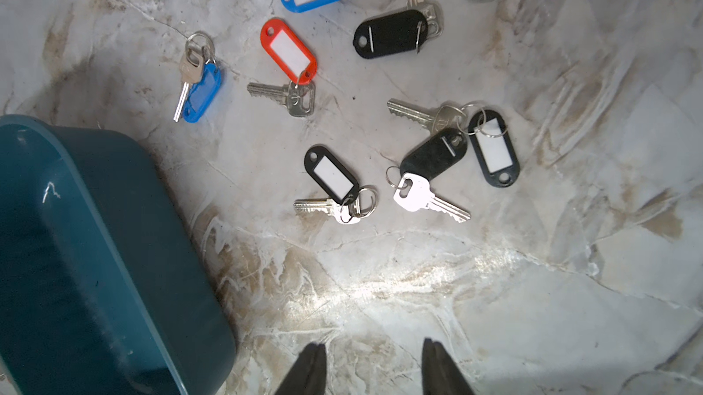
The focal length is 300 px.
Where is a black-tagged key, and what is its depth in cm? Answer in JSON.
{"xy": [429, 160], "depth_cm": 19.8}
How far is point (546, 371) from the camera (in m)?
0.21
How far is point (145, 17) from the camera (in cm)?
22.5
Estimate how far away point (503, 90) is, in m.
0.18
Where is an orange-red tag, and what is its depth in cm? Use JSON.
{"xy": [282, 44], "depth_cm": 20.4}
